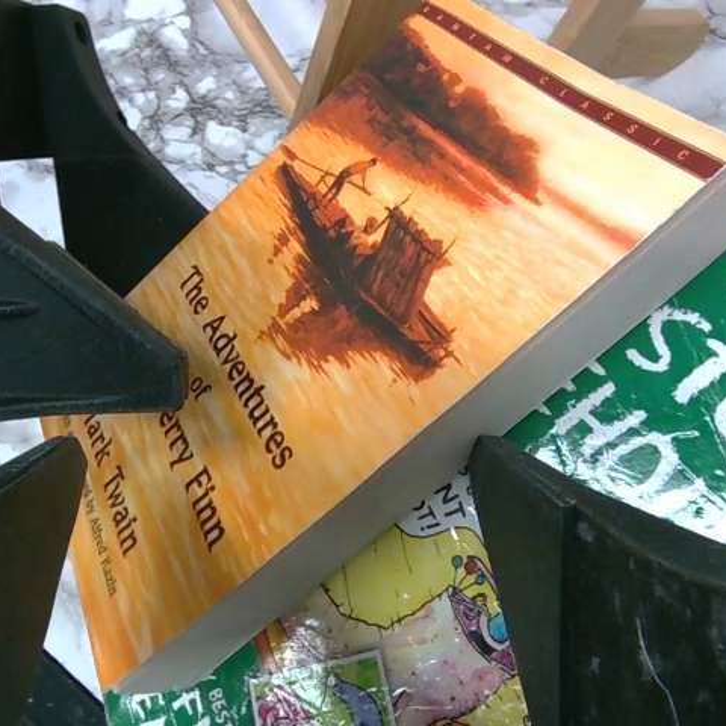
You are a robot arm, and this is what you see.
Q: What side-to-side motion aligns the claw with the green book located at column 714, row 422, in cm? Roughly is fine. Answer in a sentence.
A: I need to move sideways to line up with the green book located at column 714, row 422, and the move is 9 centimeters right.
